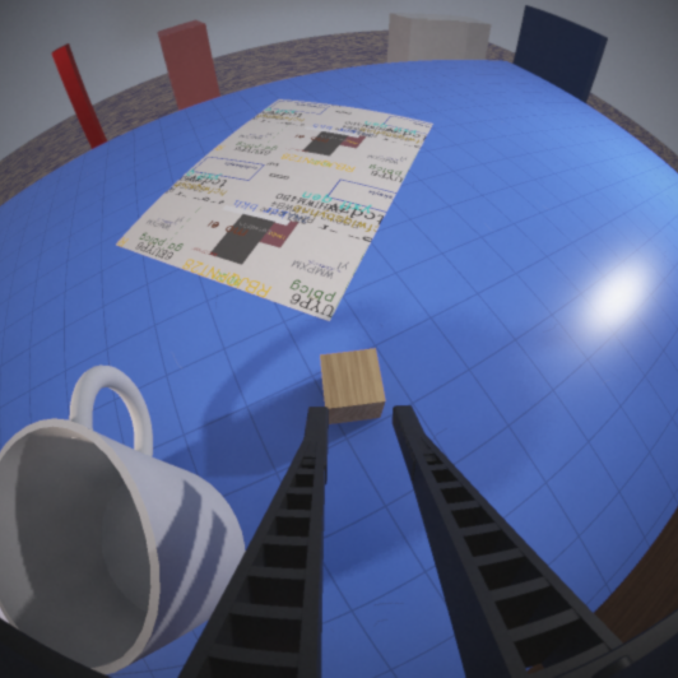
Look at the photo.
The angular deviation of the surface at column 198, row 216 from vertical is 90 degrees.
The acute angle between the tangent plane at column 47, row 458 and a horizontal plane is 90 degrees.
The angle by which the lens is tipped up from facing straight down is 29 degrees.
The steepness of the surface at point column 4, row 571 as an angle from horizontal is 90 degrees.
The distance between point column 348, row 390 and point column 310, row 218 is 15.6 centimeters.
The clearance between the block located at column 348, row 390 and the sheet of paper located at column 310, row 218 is 3.6 centimeters.
